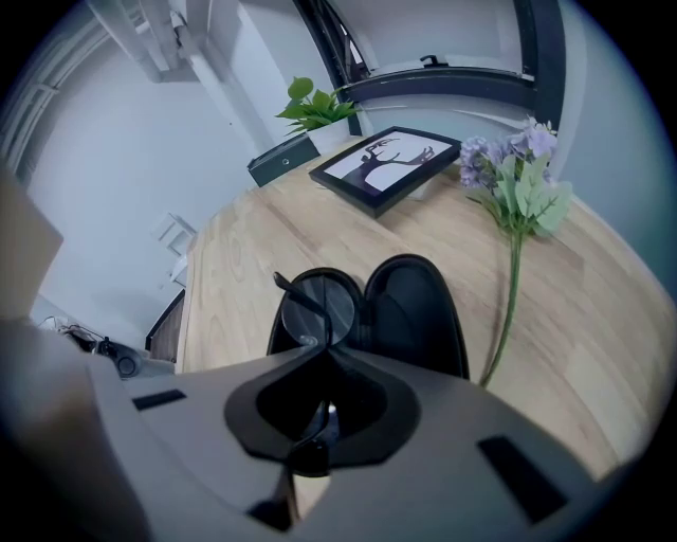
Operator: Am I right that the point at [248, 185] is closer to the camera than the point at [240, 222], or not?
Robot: Nope.
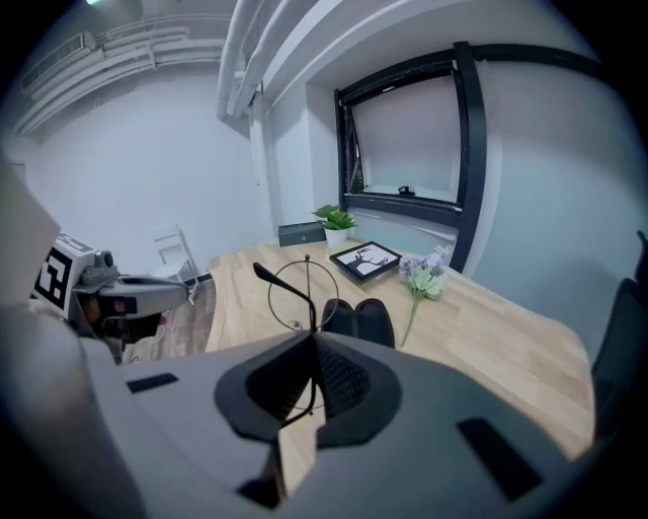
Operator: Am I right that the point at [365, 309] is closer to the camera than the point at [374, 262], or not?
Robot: Yep.
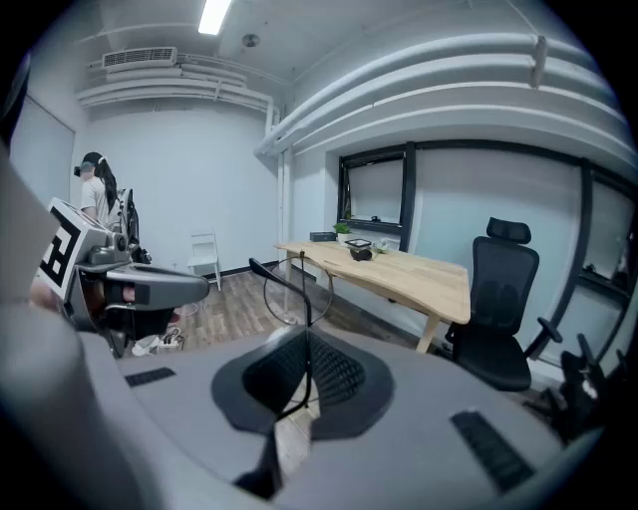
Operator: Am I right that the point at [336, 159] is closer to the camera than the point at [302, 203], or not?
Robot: Yep.
